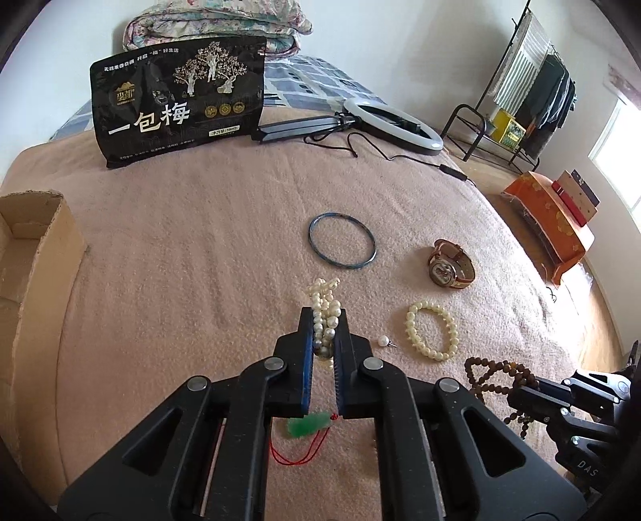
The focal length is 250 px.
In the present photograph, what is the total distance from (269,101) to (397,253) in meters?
0.44

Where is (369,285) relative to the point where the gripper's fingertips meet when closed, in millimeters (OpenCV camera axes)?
(44, -6, 87)

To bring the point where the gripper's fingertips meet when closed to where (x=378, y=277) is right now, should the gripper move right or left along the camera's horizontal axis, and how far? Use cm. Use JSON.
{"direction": "right", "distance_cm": 5.4}

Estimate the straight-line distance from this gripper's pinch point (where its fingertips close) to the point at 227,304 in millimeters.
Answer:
82

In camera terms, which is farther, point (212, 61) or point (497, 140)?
point (497, 140)

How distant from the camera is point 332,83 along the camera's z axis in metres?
0.72

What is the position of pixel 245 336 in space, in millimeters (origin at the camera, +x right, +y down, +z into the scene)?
(-53, 59, 162)

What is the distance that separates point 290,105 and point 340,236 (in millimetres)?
383

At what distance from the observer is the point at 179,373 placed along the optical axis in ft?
0.43

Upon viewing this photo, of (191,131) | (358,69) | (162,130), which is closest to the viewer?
(162,130)

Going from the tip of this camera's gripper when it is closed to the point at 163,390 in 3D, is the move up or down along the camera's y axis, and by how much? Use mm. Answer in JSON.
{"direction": "down", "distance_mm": 57}

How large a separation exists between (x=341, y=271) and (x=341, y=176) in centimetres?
15.0

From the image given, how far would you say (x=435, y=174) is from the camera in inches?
16.12

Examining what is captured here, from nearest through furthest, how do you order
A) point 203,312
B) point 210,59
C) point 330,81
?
point 203,312 → point 210,59 → point 330,81

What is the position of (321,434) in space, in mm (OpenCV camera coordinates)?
(1, 121, 132)

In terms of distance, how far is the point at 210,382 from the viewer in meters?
0.07

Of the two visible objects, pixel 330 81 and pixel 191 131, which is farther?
pixel 330 81

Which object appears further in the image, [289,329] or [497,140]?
[497,140]

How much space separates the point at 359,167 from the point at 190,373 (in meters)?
0.33

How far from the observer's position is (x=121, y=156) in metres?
0.22

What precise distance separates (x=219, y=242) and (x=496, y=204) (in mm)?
1600

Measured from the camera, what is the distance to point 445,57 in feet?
4.08

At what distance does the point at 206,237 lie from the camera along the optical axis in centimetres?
20.3

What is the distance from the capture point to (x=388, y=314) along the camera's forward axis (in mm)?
204

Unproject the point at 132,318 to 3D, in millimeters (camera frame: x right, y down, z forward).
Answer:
(-142, 49, 141)

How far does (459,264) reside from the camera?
26.7cm

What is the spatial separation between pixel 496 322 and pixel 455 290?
0.237 feet
